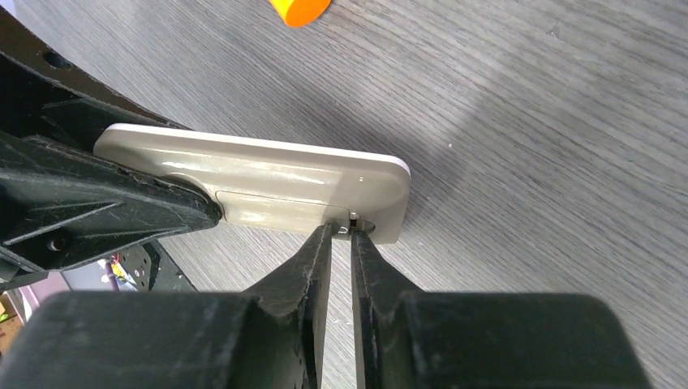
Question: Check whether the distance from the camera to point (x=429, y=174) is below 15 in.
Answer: Yes

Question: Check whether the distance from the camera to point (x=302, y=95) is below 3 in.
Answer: No

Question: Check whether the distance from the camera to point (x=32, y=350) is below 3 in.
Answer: Yes

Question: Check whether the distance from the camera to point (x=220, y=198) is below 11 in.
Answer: Yes

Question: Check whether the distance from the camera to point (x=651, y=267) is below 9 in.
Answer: Yes

